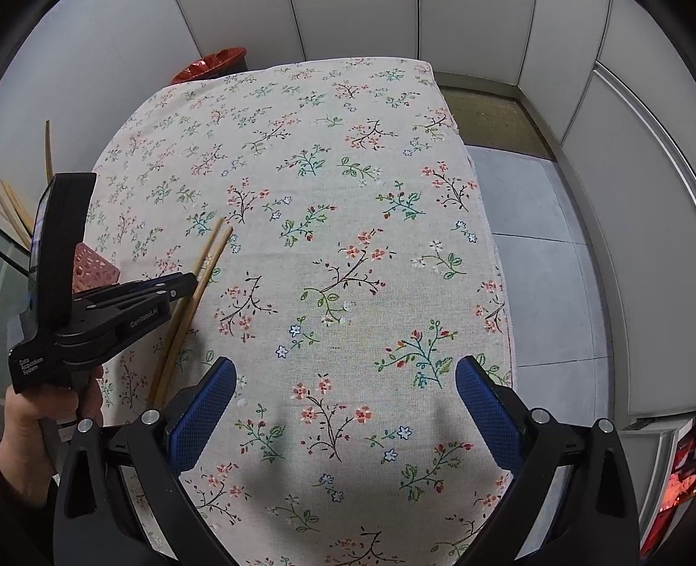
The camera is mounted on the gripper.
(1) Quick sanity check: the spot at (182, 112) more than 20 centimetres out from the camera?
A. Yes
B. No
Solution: A.
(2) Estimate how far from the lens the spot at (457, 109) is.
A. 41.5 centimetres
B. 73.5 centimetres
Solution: B.
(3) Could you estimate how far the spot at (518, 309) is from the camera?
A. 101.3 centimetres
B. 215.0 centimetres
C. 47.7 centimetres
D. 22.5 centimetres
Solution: C.
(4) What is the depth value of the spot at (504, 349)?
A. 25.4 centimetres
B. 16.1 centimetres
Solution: B.
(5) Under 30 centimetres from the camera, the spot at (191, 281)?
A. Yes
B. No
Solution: A.
